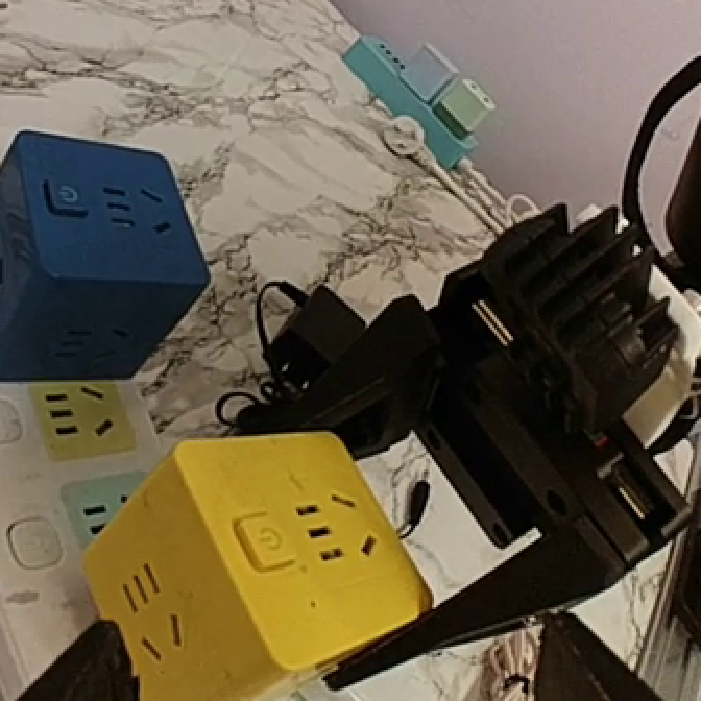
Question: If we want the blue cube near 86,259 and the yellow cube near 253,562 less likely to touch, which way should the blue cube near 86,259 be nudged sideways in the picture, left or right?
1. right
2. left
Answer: 2

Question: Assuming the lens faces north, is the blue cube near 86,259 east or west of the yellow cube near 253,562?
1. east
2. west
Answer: 2

